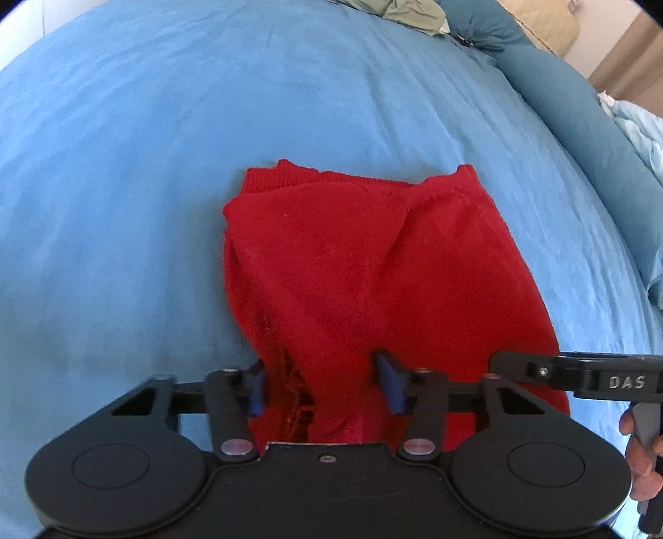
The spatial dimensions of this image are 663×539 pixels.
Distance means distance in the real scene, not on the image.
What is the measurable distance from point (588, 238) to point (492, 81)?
0.56m

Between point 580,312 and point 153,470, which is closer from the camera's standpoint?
point 153,470

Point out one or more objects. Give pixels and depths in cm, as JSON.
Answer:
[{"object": "blue bedspread", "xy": [124, 206], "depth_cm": 15.9}, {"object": "small red knit garment", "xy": [364, 266], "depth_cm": 16.4}]

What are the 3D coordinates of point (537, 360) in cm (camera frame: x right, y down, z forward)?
(12.0, 4.2, 14.4)

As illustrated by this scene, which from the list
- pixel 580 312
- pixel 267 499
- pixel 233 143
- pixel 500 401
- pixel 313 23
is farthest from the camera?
pixel 313 23

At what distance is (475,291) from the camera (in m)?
0.17

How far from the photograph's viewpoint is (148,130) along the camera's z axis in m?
0.19

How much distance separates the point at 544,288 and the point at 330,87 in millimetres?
319

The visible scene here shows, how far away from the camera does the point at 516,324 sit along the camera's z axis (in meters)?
0.17

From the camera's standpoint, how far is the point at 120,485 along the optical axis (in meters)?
0.04

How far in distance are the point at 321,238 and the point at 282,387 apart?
0.08 meters

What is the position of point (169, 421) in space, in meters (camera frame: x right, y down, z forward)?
(-0.044, 0.037, 0.072)

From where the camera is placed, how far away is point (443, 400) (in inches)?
3.24

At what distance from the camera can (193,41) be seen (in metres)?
0.28

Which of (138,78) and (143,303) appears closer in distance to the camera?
(143,303)

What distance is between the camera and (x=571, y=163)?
20.84 inches

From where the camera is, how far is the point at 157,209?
16.6 centimetres

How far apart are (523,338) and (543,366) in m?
0.03
